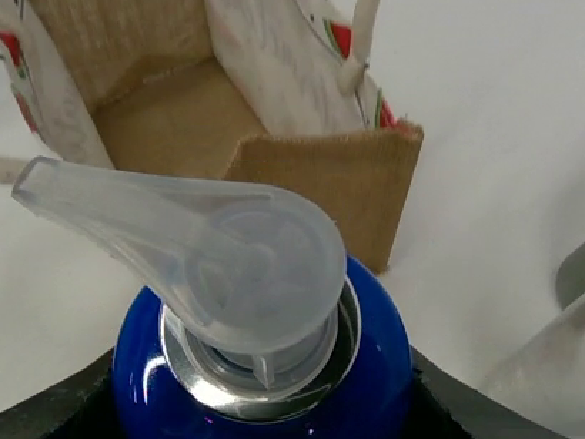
the spot at pixel [306, 49] distance from lens = 11.5 in.
Euclidean the spot at pixel [119, 211]–the spot at pixel [236, 388] = 1.2 in.
distance camera to the spot at pixel [491, 305] = 14.0 in.
